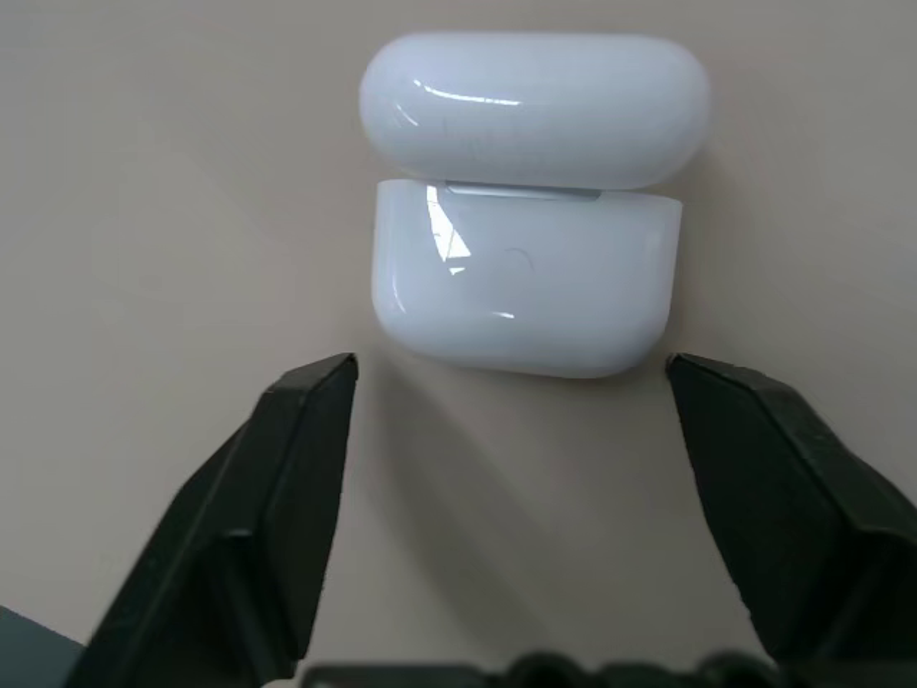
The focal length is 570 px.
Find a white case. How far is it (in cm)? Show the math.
Pixel: (523, 274)
Opposite edges: (529, 372), (536, 35)
Size in the image = √((536 - 529)² + (372 - 35)²) = 337 px
Actual size ≈ 4.9 cm
Depth = focal length · actual size / size in the image = 570 · 4.9 / 337 = 8.3 cm
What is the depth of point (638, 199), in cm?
8.4
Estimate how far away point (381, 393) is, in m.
0.11
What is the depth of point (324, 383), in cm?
9.0
